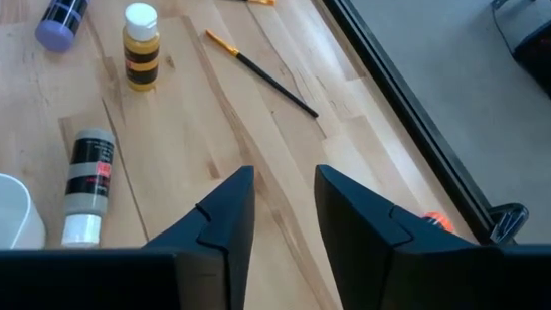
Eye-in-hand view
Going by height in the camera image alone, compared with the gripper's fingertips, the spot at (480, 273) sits lower.
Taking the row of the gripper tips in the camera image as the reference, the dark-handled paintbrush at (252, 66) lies above it.
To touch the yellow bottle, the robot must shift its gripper 118 millimetres left, 30 millimetres up and 205 millimetres forward.
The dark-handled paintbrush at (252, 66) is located 324 millimetres from the end effector's fingertips.
